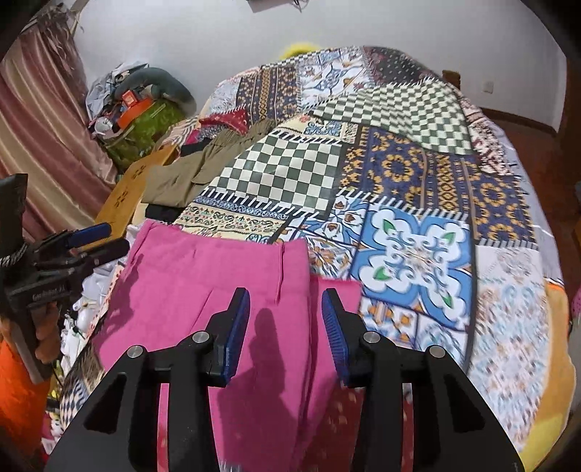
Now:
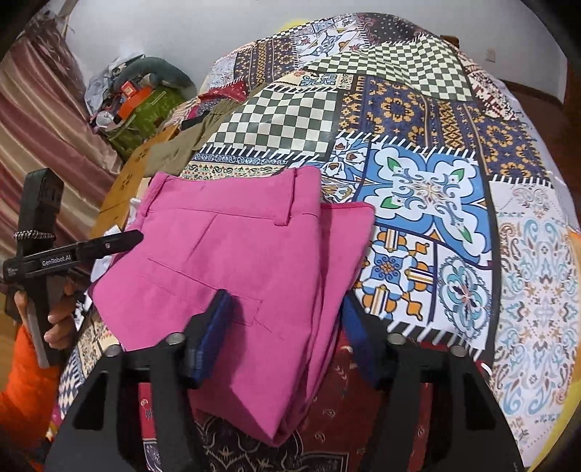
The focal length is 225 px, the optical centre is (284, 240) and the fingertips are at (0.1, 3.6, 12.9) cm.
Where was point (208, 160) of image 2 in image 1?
[209, 204]
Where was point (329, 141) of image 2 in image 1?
[329, 198]
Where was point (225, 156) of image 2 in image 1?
[227, 203]
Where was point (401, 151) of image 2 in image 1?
[397, 213]
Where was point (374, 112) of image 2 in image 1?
[375, 170]
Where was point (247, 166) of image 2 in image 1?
[248, 216]
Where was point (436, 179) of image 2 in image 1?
[427, 243]
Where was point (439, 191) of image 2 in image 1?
[428, 258]
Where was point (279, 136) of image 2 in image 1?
[281, 189]
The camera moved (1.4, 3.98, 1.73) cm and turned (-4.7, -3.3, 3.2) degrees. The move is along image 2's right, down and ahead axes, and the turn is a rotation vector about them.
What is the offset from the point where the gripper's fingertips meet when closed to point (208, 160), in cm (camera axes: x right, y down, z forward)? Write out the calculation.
In image 1: (209, 204)
Lens distortion: too large to triangulate
Estimated depth ≈ 28.0 cm
Right of the camera ≈ -10.3 cm
Down from the camera ≈ -10.9 cm
Offset = (right, down, depth) - fingertips = (-10.3, -10.9, 28.0) - (0.1, 3.6, 12.9) = (-10.4, -14.5, 15.1) cm
Would closing now pinch that exact spot? no
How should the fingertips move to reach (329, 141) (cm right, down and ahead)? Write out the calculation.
In image 1: (329, 198)
Lens distortion: too large to triangulate
Estimated depth ≈ 24.1 cm
Right of the camera ≈ 5.3 cm
Down from the camera ≈ -11.6 cm
Offset = (right, down, depth) - fingertips = (5.3, -11.6, 24.1) - (0.1, 3.6, 12.9) = (5.2, -15.2, 11.2) cm
Would closing now pinch that exact spot? no
